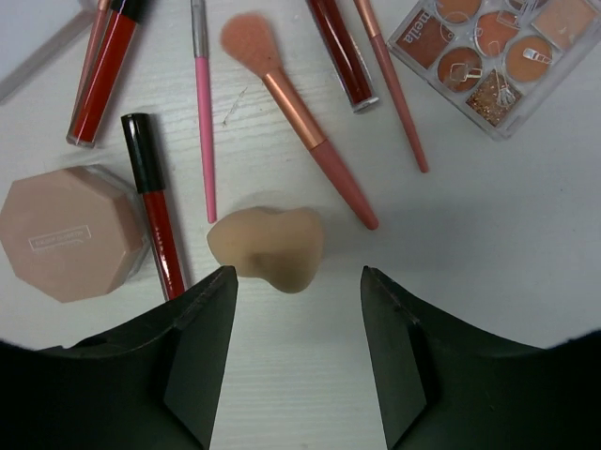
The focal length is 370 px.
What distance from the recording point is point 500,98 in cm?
16.4

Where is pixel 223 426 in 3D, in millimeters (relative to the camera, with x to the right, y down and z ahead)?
(-45, 124, 225)

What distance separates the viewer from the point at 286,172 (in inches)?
7.29

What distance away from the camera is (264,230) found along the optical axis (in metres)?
0.166

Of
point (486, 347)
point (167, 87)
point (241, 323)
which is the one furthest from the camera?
point (241, 323)

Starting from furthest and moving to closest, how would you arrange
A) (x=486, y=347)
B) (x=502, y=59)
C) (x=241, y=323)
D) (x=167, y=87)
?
(x=241, y=323) > (x=167, y=87) > (x=502, y=59) > (x=486, y=347)

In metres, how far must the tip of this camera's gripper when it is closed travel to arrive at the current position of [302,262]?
0.017

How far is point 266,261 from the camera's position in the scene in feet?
0.541

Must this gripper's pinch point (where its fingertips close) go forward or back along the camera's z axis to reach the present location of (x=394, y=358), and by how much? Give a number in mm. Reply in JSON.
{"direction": "back", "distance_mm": 51}

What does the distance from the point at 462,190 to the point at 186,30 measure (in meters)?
0.153

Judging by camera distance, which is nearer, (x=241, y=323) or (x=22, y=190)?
(x=22, y=190)

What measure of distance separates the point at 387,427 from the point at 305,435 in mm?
134

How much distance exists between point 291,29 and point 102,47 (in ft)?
0.286

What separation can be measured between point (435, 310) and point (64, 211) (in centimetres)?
16.4

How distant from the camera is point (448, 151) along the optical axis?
176mm

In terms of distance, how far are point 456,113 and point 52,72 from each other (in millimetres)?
198

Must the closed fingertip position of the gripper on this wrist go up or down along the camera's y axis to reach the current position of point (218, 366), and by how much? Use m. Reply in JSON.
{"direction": "down", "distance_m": 0.025}

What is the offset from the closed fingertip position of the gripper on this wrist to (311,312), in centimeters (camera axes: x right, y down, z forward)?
(0.8, 2.8, 5.3)

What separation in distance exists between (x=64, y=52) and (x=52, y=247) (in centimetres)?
9.5

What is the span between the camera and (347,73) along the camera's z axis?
164 mm

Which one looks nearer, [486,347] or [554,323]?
[486,347]

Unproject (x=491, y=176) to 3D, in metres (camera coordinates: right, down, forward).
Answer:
(0.094, -0.023, 0.177)

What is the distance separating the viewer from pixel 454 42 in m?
0.161

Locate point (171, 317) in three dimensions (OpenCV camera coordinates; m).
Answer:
(-0.031, 0.023, 0.092)

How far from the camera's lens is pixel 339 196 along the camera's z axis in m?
0.186

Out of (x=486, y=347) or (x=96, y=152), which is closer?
(x=486, y=347)

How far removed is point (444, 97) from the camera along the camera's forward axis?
17.0 cm
